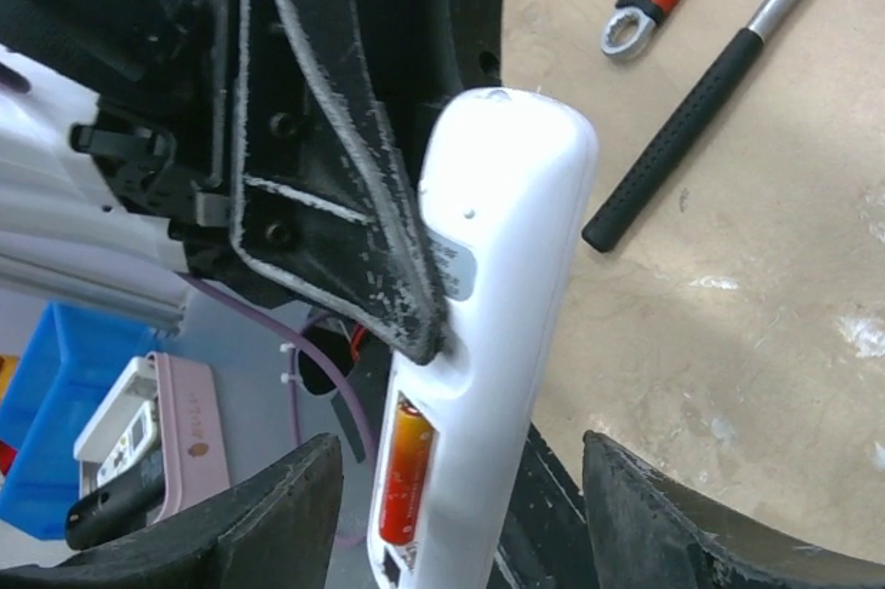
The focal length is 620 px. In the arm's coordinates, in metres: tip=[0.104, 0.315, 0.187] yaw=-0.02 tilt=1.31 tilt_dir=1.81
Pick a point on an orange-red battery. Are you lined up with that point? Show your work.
Orange-red battery: at (411, 444)
Spot straight below the gripper: (458, 448)
Error right in the image ≈ -0.011 m
Error up in the image ≈ 0.002 m
Image right, in the arm's axes = (cos(yaw), sin(yaw)) = (cos(-0.02), sin(-0.02)) = (1.000, -0.020)
Image up, in the arm's axes = (-sin(yaw), cos(yaw)) = (0.020, 1.000)
Move = error right * image right + error up * image up = -0.011 * (1.000, -0.020) + 0.002 * (0.020, 1.000) = (-0.011, 0.002) m
Target = tip + move = (0.104, 0.315) + (-0.011, 0.002) = (0.093, 0.317) m
Distance to move = sqrt((-0.011)^2 + 0.002^2) = 0.011 m
Lined up (within 0.02 m)? 0.011 < 0.02, so yes
